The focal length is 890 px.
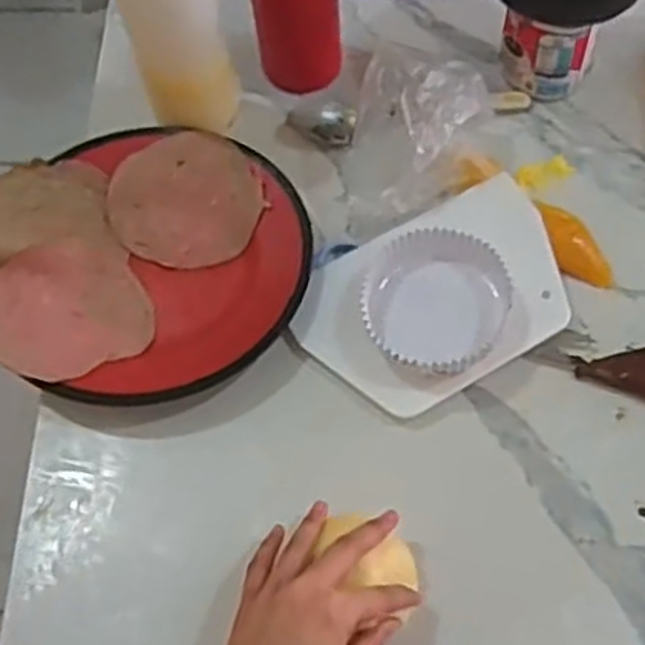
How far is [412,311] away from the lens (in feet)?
1.960

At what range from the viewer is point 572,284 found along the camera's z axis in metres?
0.621

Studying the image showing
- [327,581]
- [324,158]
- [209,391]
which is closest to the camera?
[327,581]

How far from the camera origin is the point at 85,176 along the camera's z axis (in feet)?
2.180

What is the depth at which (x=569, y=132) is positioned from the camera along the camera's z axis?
688mm

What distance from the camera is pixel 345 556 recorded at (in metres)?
0.480

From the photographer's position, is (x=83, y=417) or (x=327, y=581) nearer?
(x=327, y=581)

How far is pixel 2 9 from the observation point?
1.949 m

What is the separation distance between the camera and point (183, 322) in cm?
62.5

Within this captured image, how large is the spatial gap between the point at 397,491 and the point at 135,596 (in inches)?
6.51

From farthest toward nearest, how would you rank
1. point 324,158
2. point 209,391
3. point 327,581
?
point 324,158 → point 209,391 → point 327,581

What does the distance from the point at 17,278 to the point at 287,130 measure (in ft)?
0.732

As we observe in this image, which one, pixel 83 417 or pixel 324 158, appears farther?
pixel 324 158

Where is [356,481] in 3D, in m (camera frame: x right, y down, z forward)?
(0.022, 0.101, 0.573)

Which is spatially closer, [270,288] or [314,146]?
[270,288]

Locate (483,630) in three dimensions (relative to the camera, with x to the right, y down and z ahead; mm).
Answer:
(94, 179, 518)

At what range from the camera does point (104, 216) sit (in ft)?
2.161

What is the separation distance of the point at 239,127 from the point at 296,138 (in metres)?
0.044

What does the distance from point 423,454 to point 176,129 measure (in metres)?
0.300

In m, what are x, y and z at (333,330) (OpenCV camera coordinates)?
(0.008, 0.005, 0.608)

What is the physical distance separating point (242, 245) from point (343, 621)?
0.294 m

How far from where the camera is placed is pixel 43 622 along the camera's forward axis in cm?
53.9

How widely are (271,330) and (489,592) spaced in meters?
0.216
